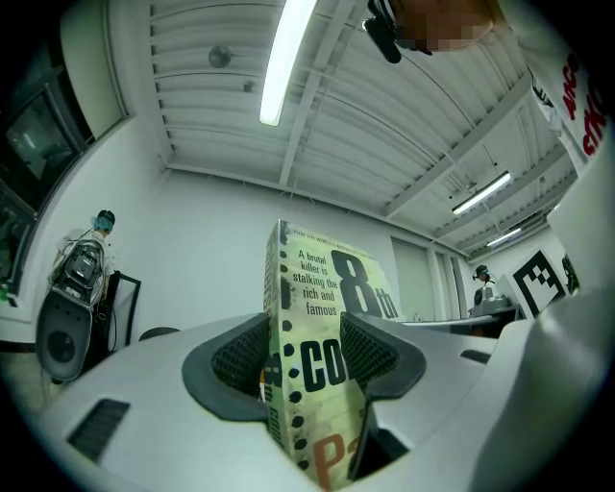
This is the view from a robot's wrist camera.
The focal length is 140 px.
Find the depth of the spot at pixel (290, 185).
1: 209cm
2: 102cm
1: 209cm
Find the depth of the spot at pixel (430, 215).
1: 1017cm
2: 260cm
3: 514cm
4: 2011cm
2: 260cm
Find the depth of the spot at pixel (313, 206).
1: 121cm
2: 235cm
2: 235cm
